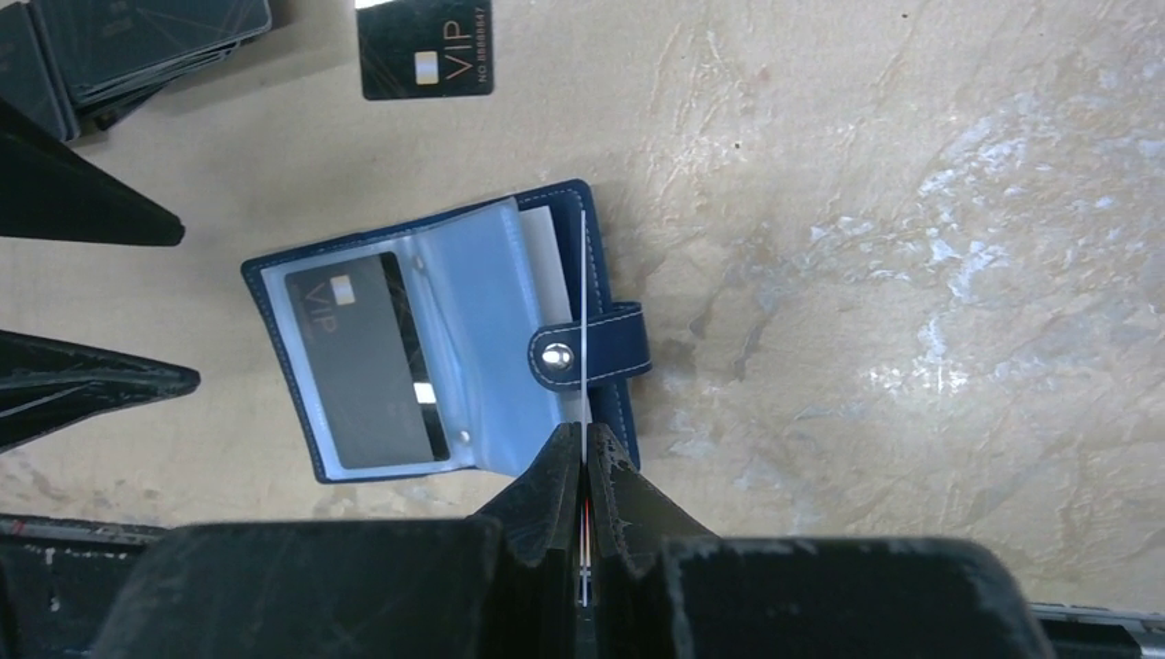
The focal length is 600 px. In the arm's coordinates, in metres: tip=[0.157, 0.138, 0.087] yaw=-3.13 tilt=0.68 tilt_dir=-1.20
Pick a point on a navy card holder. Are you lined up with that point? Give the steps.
Navy card holder: pixel (418, 312)
Spot straight below the gripper: (633, 386)
Gap right in the picture ≈ -0.085 m
Gap up in the picture ≈ 0.021 m
Picture right, in the arm's axes = (cos(yaw), sin(yaw)) = (cos(-3.13), sin(-3.13)) = (-1.000, -0.012)
Picture up, in the arm's axes = (-sin(yaw), cos(yaw)) = (0.012, -1.000)
Move = gap right × picture right + gap up × picture up = -0.085 × (-1.000, -0.012) + 0.021 × (0.012, -1.000) = (0.085, -0.020) m
Target = tip + move = (0.157, 0.138) + (0.085, -0.020) = (0.242, 0.118) m
Length of the move = √(0.085² + (-0.020)²) = 0.087 m
Lined up (within 0.02 m)? 0.087 ≥ 0.02, so no
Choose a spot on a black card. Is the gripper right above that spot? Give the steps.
Black card: pixel (426, 37)
Spot straight below the gripper: (633, 386)
Gap right in the picture ≈ -0.080 m
Gap up in the picture ≈ 0.121 m
Picture right, in the arm's axes = (cos(yaw), sin(yaw)) = (cos(-3.13), sin(-3.13)) = (-1.000, -0.012)
Picture up, in the arm's axes = (-sin(yaw), cos(yaw)) = (0.012, -1.000)
Move = gap right × picture right + gap up × picture up = -0.080 × (-1.000, -0.012) + 0.121 × (0.012, -1.000) = (0.081, -0.120) m
Target = tip + move = (0.157, 0.138) + (0.081, -0.120) = (0.238, 0.018) m
Length of the move = √(0.081² + (-0.120)²) = 0.145 m
Lined up (within 0.02 m)? 0.145 ≥ 0.02, so no
